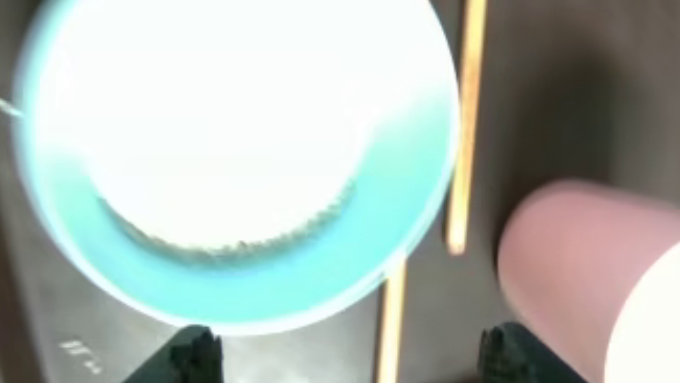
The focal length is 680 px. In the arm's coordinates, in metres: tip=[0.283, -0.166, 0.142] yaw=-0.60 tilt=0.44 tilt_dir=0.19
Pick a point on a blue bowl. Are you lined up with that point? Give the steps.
Blue bowl: pixel (264, 294)
Going straight down, the gripper lands at: (214, 163)
Error right in the image ≈ 0.012 m
Error up in the image ≈ -0.038 m
Image right, in the arm's axes = (cos(yaw), sin(yaw)) = (cos(-0.60), sin(-0.60)) = (0.825, -0.565)
Image up, in the arm's axes = (-sin(yaw), cos(yaw)) = (0.565, 0.825)
Move = error right × image right + error up × image up = 0.012 × (0.825, -0.565) + (-0.038) × (0.565, 0.825) = (-0.012, -0.038) m
New position = tip + move = (0.283, -0.166) + (-0.012, -0.038) = (0.271, -0.204) m
Length of the move = √((-0.012)² + (-0.038)²) = 0.040 m
Lined up (within 0.02 m)? 0.040 ≥ 0.02, so no
